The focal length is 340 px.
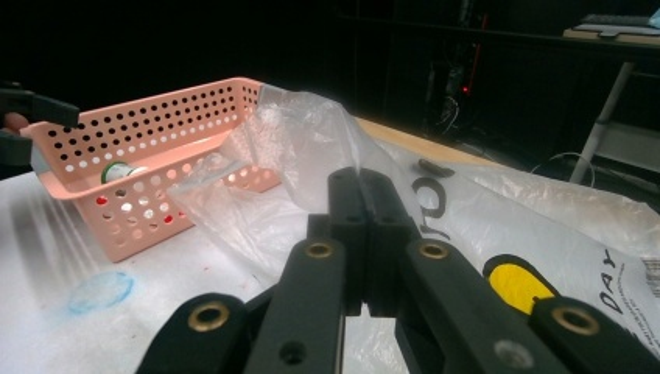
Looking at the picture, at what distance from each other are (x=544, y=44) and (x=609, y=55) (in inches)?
5.83

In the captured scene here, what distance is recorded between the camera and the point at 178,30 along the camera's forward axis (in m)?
1.05

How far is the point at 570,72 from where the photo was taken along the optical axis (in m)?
1.47

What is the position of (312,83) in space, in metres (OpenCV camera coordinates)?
(-0.081, -0.485, 1.594)

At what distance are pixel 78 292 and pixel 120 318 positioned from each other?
5.7 centimetres

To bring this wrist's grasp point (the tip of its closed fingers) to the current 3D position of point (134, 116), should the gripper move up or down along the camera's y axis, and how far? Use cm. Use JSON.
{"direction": "up", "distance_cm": 10.1}

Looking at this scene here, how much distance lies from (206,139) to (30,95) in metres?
0.23

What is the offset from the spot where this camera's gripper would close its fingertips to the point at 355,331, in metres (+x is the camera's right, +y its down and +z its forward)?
(0.010, 0.098, 0.133)

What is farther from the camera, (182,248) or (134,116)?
(134,116)

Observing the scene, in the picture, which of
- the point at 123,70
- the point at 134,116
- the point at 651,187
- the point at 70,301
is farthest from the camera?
the point at 651,187

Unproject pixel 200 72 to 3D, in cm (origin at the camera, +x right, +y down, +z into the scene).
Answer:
(-44.8, -39.5, 116.8)

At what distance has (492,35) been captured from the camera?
988mm

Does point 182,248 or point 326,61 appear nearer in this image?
point 182,248

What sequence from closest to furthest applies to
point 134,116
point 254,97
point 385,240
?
1. point 385,240
2. point 134,116
3. point 254,97

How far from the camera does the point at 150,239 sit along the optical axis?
0.32 m

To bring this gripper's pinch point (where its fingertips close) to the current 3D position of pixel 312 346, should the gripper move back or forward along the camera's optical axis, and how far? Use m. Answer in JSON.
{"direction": "back", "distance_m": 0.064}

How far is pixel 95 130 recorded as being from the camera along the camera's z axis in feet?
1.40

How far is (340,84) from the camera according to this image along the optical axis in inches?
62.15

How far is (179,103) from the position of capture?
1.609 feet

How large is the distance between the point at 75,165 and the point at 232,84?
0.807 ft

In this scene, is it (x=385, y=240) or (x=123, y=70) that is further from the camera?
(x=123, y=70)

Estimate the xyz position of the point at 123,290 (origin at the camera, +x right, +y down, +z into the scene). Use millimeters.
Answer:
(-173, 88, 284)

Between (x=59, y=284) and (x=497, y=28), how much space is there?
2234 mm

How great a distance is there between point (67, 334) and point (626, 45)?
114.7 centimetres

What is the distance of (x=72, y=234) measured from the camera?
0.35 m

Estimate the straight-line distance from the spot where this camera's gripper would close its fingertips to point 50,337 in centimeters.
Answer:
27.4

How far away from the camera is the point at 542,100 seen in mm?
1606
